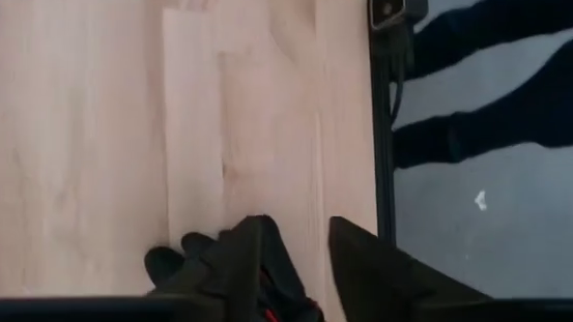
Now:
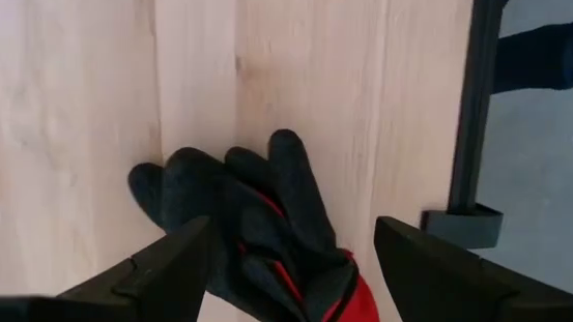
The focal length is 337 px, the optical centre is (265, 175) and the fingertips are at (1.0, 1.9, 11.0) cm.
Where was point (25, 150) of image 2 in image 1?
[58, 245]
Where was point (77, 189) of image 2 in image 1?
[100, 274]
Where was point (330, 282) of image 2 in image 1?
[304, 321]
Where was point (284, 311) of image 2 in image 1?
out of view
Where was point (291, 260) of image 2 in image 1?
[276, 309]
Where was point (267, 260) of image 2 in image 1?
[261, 309]
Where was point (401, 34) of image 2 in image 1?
[331, 145]
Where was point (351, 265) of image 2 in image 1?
[317, 309]
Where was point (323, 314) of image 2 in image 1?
out of view
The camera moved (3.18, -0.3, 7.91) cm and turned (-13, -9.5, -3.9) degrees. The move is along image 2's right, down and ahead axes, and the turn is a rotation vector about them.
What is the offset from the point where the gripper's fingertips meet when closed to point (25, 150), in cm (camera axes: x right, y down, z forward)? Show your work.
In image 1: (58, 245)
Lens distortion: small
With the camera's turn undone = (58, 245) rotated by (13, 9.5, 3.9) degrees = (130, 154)
Disparity in x = 130 - 25 = 105 px
Pixels from centre = 130 - 265 = -135 px
Depth = (focal length * move right - pixels from centre * move ahead) / disparity = (337 * 3.18 - (-135) * 7.91) / 105 = (1071.66 - (-1067.85)) / 105 = 2139.51 / 105 = 20.4 cm
Right of the camera: about -14.8 cm
Down from the camera: about -1.6 cm
Offset = (right, down, depth) - fingertips = (-14.8, -1.6, 20.4) - (1.0, 1.9, 11.0) = (-15.8, -3.5, 9.4) cm
Would the fingertips close on that exact spot? no
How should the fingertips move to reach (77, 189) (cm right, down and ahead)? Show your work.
In image 1: (100, 274)
Lens distortion: small
With the camera's turn undone = (100, 274) rotated by (13, 9.5, 3.9) degrees = (166, 183)
Disparity in x = 166 - 77 = 89 px
Pixels from centre = 166 - 265 = -99 px
Depth = (focal length * move right - pixels from centre * move ahead) / disparity = (337 * 3.18 - (-99) * 7.91) / 89 = (1071.66 - (-783.09)) / 89 = 1854.75 / 89 = 20.8 cm
Right of the camera: about -11.8 cm
Down from the camera: about 0.9 cm
Offset = (right, down, depth) - fingertips = (-11.8, 0.9, 20.8) - (1.0, 1.9, 11.0) = (-12.8, -1.0, 9.8) cm
Would the fingertips close on that exact spot? no
